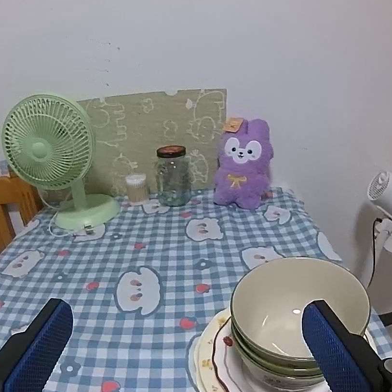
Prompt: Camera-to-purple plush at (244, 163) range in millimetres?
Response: Somewhere near 676 mm.

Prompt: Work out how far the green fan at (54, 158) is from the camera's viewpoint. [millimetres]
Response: 549 mm from the camera.

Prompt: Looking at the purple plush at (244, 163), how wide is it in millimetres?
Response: About 127 mm across.

